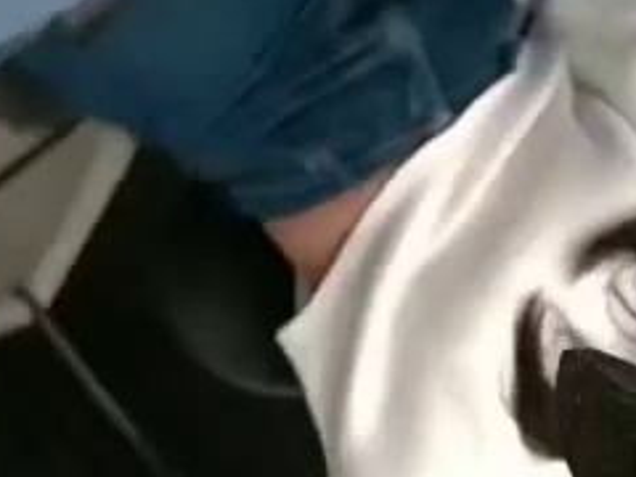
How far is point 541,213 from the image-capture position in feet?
2.147

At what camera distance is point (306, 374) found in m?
0.629

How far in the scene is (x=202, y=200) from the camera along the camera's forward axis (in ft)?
2.292

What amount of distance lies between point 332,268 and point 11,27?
14.61 inches

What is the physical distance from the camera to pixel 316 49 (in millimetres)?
588

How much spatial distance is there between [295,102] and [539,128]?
0.196 m

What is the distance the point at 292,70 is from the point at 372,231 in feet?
0.417

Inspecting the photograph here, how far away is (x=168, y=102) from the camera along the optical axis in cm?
56.6

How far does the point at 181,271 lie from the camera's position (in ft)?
2.266

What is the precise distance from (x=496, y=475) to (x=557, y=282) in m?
0.145

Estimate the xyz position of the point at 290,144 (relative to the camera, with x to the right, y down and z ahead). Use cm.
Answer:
(-2.1, -6.5, 59.8)

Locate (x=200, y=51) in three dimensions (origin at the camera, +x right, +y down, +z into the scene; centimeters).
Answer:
(-7.5, -11.6, 53.1)

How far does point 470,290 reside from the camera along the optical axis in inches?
24.77

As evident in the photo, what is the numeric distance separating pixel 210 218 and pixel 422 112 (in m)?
0.191

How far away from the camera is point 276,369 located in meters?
0.702

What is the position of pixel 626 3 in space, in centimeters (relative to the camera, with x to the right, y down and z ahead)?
(23.2, -17.9, 69.9)

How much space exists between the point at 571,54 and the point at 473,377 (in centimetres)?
27.2

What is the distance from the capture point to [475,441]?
0.610 meters
